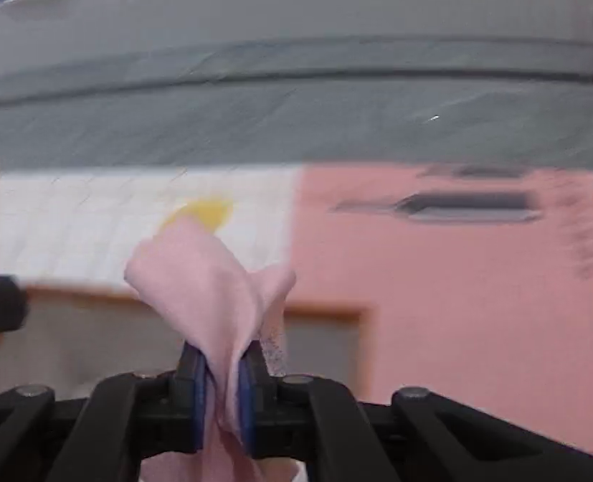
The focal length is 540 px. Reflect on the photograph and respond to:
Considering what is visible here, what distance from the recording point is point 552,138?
3.651ft

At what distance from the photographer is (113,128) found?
1352 millimetres

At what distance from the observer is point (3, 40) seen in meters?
1.62

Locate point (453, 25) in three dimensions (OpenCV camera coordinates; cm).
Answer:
(47.2, -61.7, 143.6)

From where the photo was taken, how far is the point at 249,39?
1558mm

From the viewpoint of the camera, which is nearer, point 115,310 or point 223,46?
point 115,310

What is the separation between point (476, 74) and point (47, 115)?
1.24 m

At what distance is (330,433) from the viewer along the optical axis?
8.3 centimetres

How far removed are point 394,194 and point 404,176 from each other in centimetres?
2.4

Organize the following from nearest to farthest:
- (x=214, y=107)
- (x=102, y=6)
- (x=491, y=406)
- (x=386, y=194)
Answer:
(x=491, y=406)
(x=386, y=194)
(x=214, y=107)
(x=102, y=6)

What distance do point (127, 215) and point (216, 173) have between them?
0.09 meters

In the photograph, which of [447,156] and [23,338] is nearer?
[23,338]

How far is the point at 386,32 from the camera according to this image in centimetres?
148.7

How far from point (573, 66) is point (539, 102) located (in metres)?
0.25

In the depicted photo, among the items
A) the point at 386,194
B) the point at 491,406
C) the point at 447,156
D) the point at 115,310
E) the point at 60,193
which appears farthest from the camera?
the point at 447,156

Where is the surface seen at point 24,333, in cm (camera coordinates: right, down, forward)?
(-16.3, 5.8, 29.3)

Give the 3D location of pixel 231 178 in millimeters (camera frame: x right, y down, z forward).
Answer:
(-60, -58, 497)

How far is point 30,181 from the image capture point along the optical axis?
1.774ft

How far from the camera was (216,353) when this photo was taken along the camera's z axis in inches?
4.90

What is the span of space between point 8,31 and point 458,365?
1860mm

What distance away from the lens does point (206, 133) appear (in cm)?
128.1

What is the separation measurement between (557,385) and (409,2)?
1338mm

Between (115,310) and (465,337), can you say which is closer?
(115,310)
